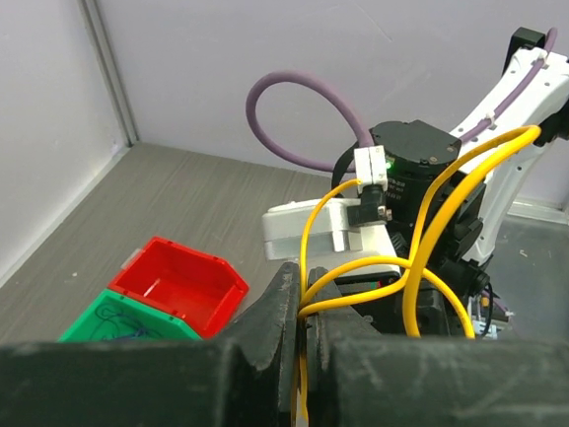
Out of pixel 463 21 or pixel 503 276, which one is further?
pixel 503 276

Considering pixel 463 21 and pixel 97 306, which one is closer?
pixel 97 306

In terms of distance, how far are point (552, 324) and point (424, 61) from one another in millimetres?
504

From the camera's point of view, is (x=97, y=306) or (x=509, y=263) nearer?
(x=97, y=306)

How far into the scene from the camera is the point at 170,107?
0.994 m

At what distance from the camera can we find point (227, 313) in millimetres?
681

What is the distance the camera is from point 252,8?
78.3 cm

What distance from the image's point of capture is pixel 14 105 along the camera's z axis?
29.82 inches

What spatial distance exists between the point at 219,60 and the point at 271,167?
0.838 ft

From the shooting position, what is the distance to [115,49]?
92.9 cm

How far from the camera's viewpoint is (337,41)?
0.777m

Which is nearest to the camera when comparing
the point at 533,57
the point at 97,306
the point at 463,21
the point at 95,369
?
the point at 95,369

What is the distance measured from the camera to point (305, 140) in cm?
94.4

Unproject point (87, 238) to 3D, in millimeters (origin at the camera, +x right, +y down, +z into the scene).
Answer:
(-382, 48, 845)

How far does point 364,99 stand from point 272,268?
377 millimetres

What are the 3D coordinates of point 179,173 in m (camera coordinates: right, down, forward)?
(-0.235, -0.091, 0.982)

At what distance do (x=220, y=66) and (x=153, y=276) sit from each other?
1.449 ft

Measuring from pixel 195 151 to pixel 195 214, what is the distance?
0.218m

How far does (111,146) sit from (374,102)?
0.621 metres

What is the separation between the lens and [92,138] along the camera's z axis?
3.147 feet

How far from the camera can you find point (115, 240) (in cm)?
84.1

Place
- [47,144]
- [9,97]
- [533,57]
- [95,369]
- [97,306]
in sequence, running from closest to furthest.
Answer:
[95,369]
[533,57]
[97,306]
[9,97]
[47,144]

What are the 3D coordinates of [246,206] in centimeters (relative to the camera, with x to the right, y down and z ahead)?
(-7.9, -1.4, 89.9)
